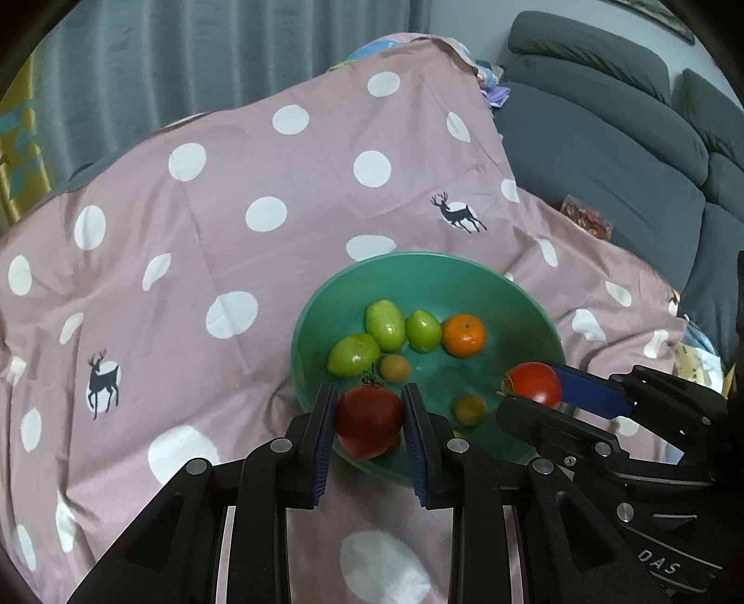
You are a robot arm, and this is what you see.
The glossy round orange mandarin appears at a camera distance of 25 cm.
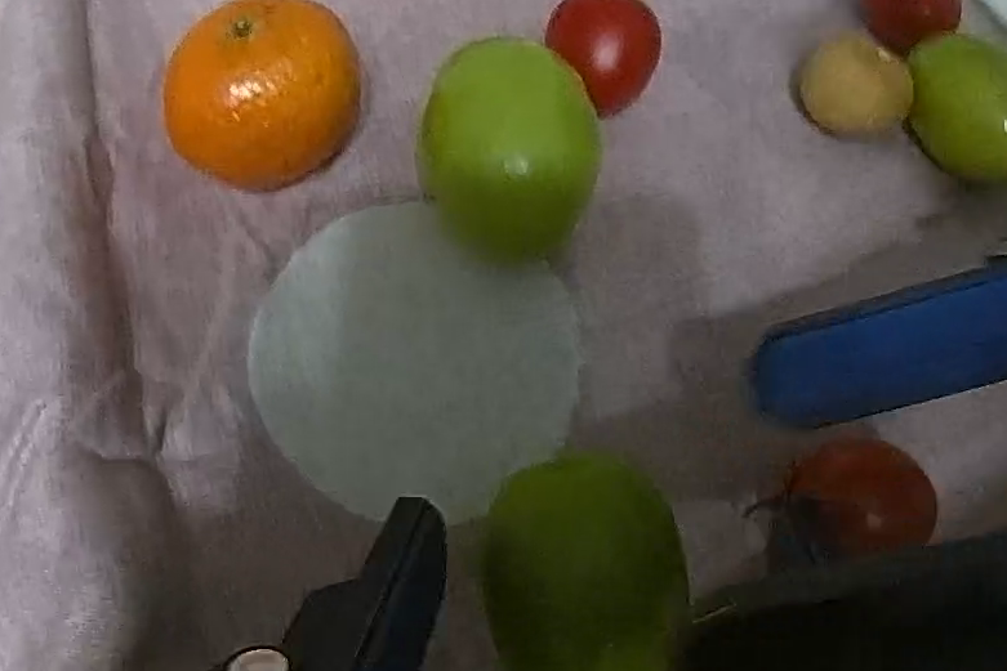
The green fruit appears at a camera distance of 14 cm.
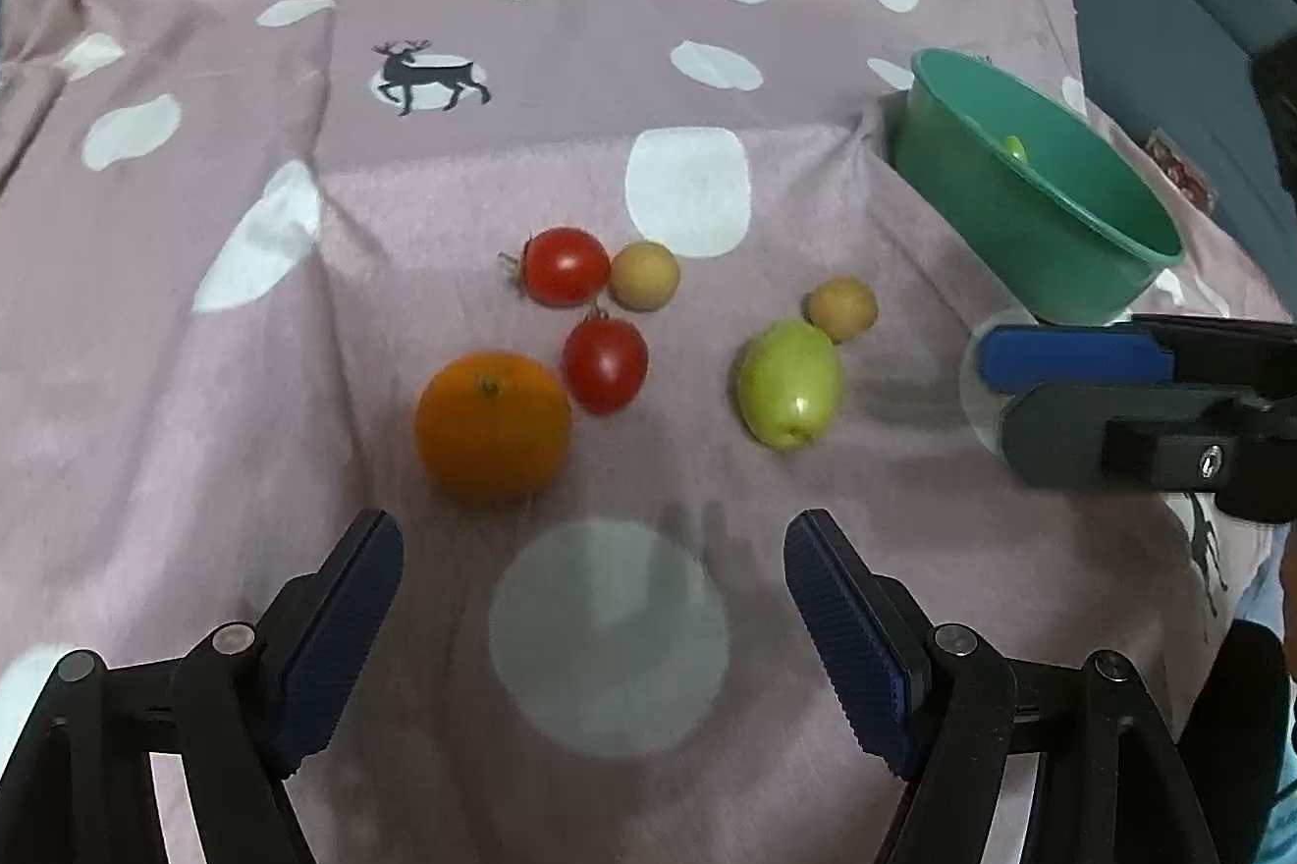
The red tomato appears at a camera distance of 19 cm.
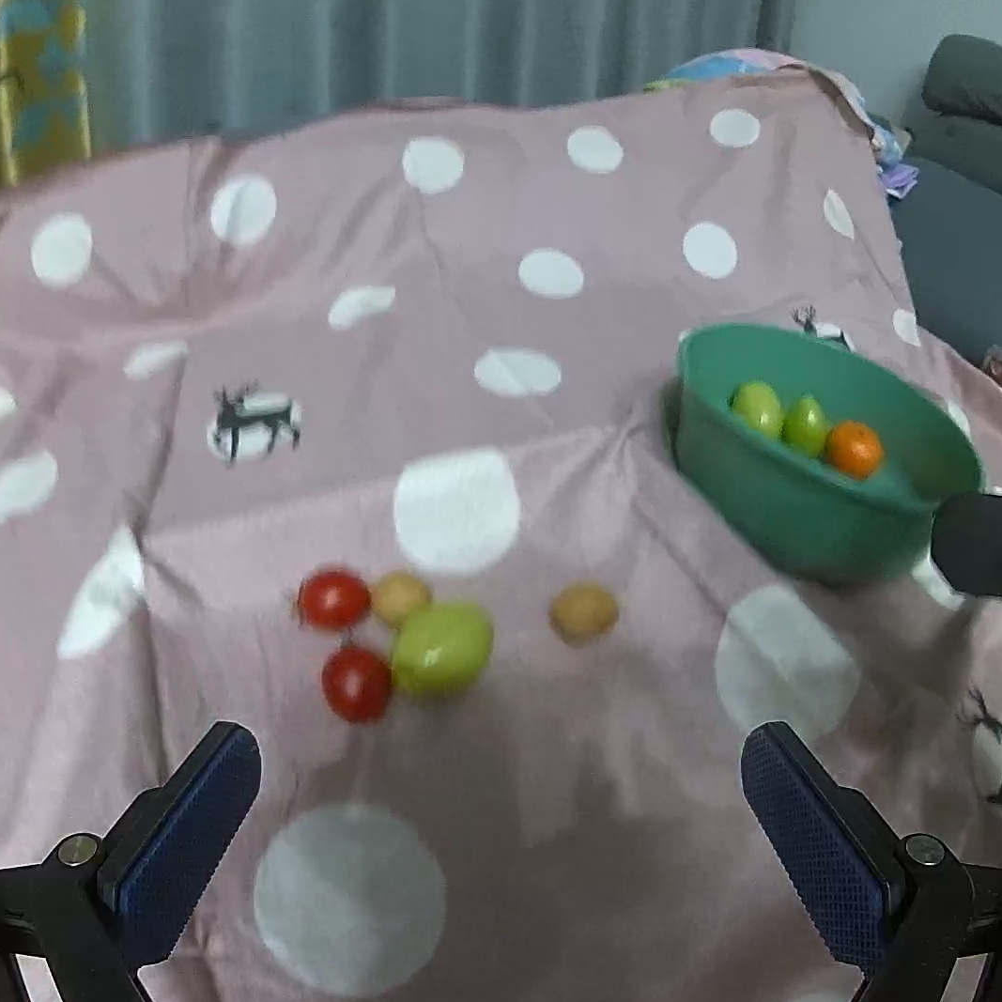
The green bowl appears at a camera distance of 25 cm.
